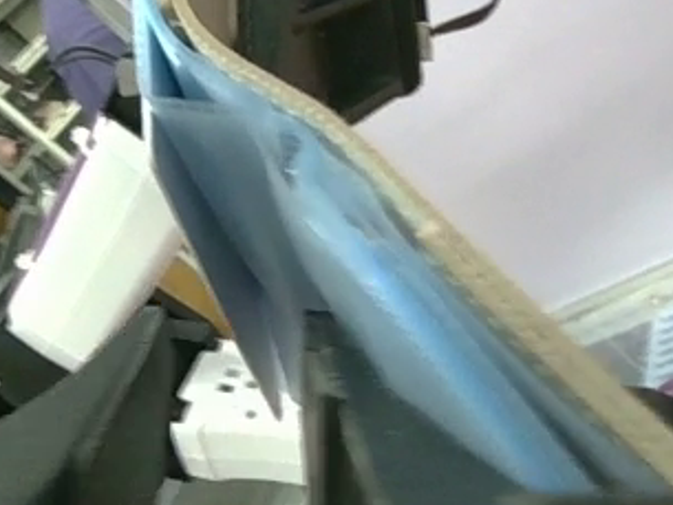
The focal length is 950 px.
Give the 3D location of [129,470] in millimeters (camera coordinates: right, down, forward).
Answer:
(-23, 24, 104)

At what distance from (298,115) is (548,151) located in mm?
635

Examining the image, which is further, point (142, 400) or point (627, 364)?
point (627, 364)

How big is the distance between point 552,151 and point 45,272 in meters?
0.421

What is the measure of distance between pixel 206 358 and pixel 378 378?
0.416 metres

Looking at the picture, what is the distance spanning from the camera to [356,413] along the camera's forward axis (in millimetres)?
100

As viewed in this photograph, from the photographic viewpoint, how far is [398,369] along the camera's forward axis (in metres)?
0.117

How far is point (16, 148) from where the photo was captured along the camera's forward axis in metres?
4.420

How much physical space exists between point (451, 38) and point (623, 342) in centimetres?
26.4

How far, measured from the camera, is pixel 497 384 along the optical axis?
105 mm

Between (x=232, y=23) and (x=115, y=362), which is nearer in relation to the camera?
(x=115, y=362)

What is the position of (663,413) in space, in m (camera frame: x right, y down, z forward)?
(0.151, 0.074, 0.456)

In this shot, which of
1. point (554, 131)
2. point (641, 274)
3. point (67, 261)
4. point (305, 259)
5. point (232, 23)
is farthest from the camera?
point (641, 274)

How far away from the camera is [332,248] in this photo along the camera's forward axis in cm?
12.3

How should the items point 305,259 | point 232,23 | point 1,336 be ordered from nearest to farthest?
point 305,259, point 232,23, point 1,336

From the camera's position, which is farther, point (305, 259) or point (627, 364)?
point (627, 364)

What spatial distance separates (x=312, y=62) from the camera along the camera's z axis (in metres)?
0.206

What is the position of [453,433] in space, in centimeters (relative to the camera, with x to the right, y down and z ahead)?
(1.3, 2.0, 10.6)

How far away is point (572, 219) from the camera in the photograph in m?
0.767

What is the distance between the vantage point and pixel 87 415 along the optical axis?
0.319 feet

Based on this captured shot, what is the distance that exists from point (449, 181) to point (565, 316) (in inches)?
6.14

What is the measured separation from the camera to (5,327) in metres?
0.479

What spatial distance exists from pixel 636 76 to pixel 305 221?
59.1cm
